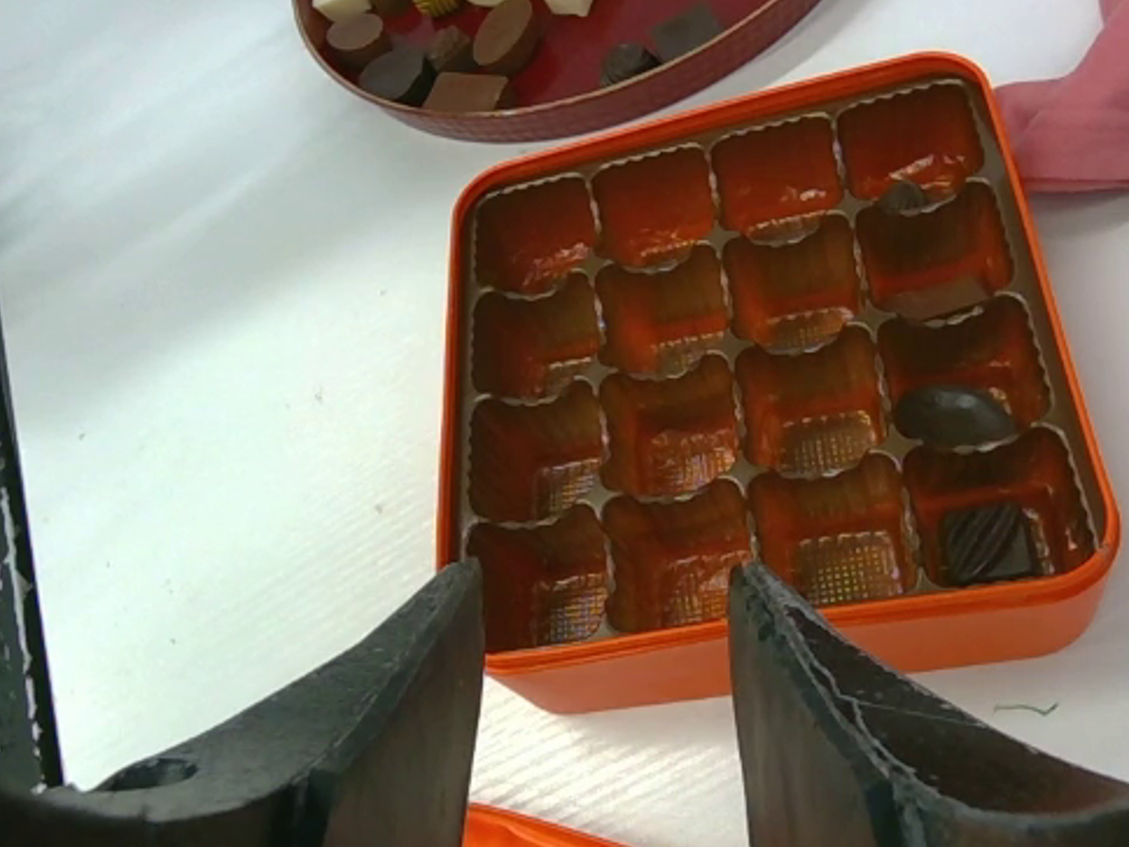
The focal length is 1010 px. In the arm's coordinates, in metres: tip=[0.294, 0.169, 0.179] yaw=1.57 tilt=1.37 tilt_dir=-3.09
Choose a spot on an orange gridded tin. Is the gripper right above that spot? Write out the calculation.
Orange gridded tin: at (703, 313)
Where the gripper would land: (771, 780)
Gap right in the picture ≈ -0.009 m
Gap up in the picture ≈ 0.152 m
Picture right, in the arm's axes = (cos(yaw), sin(yaw)) = (cos(1.57), sin(1.57)) = (0.001, 1.000)
Picture up, in the arm's axes = (-sin(yaw), cos(yaw)) = (-1.000, 0.001)
Move = gap right × picture right + gap up × picture up = -0.009 × (0.001, 1.000) + 0.152 × (-1.000, 0.001) = (-0.152, -0.009) m
Goal = tip + move = (0.294, 0.169) + (-0.152, -0.009) = (0.142, 0.160) m
Distance to move = √((-0.152)² + (-0.009)²) = 0.152 m
Lined up (within 0.02 m)? 0.152 ≥ 0.02, so no
